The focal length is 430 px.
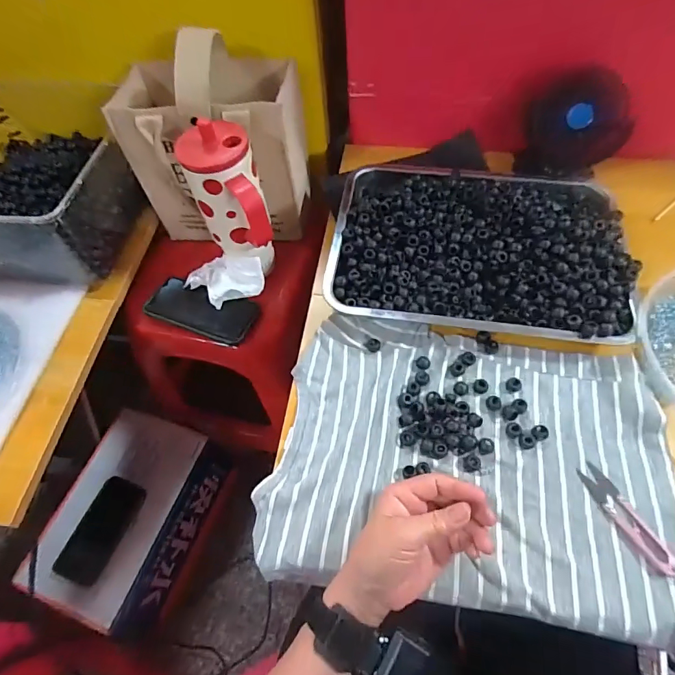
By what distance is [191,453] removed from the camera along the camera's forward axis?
0.798m

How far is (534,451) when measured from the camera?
16.83 inches

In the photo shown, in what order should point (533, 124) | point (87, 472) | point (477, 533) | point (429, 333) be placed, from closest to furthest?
point (477, 533), point (429, 333), point (533, 124), point (87, 472)

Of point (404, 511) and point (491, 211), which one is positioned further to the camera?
point (491, 211)

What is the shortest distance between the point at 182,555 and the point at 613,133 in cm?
96.2

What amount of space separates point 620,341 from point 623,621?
0.254 metres

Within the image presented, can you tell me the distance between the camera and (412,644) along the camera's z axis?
342mm

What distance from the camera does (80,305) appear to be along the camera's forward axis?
61.6 centimetres

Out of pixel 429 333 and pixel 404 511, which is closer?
pixel 404 511

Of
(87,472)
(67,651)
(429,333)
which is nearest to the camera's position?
(429,333)

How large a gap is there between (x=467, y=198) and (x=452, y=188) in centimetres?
2.5

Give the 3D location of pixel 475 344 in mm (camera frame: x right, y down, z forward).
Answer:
(156, 8, 489)

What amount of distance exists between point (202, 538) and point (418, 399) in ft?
2.065

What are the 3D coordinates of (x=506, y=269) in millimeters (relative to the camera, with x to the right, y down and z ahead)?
(196, -79, 503)

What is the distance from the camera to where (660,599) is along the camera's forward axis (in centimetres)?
36.1

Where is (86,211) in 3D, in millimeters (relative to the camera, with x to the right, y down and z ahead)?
(-348, -175, 600)

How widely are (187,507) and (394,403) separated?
53.1cm

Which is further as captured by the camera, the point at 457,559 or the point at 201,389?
the point at 201,389

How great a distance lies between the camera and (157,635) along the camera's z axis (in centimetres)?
78.3

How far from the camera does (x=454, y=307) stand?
19.85 inches

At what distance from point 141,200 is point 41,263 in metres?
0.169

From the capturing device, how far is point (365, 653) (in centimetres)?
34.2

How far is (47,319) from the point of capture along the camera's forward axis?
0.595 meters
